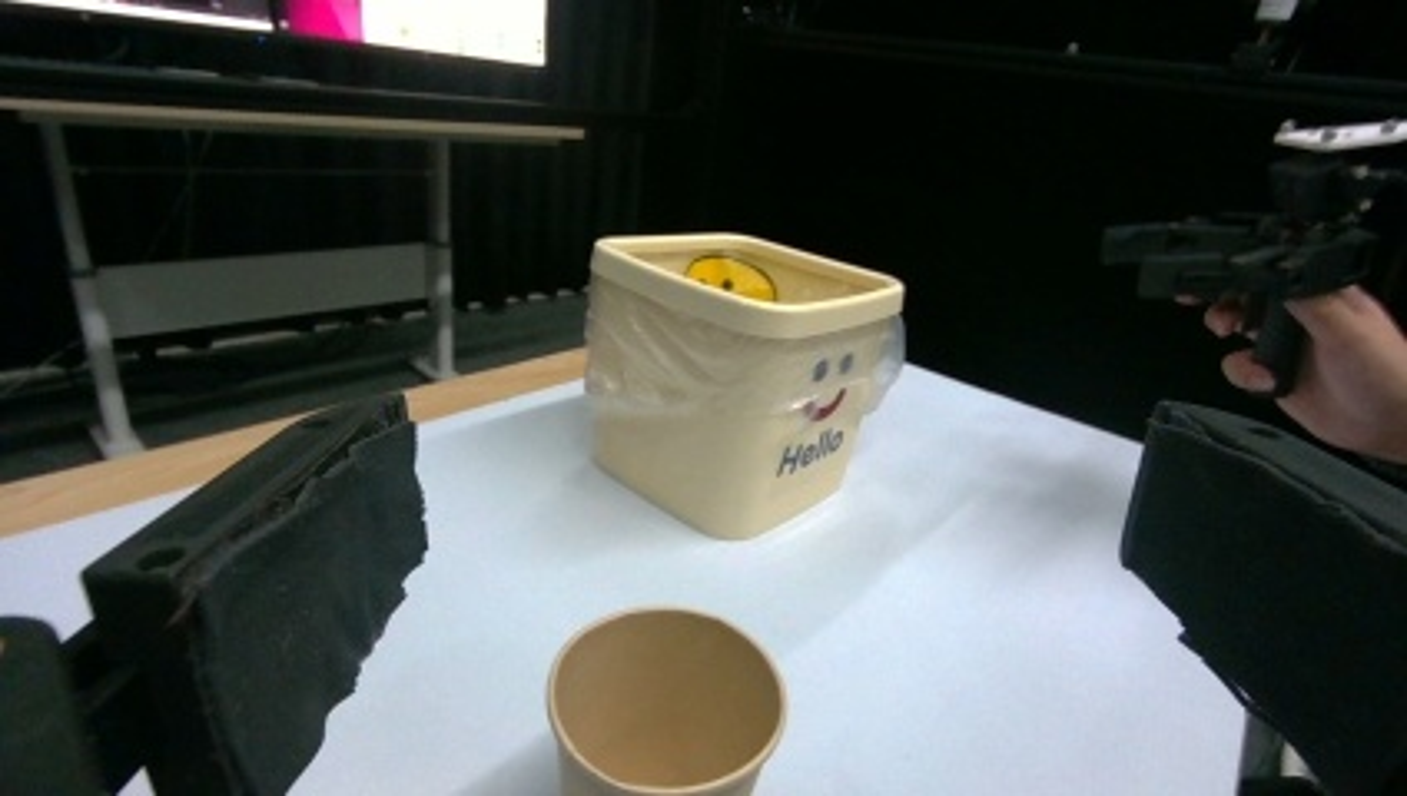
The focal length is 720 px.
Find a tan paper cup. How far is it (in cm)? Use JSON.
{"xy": [665, 691], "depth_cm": 26.6}
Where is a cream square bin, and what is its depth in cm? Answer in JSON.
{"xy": [735, 383], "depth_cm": 39.9}
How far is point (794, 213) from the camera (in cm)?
111.1
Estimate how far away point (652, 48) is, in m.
3.031
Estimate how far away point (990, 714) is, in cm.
33.4
